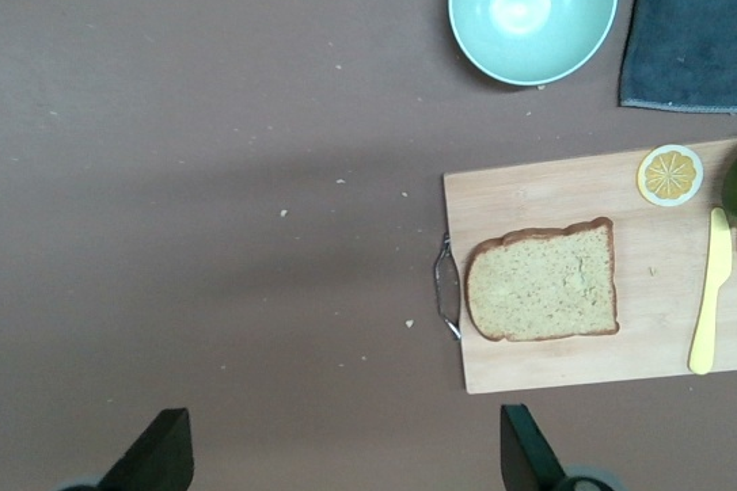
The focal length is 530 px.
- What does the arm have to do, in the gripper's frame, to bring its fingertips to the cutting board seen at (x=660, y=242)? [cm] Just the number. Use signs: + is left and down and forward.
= [-27.9, -0.3, 33.4]
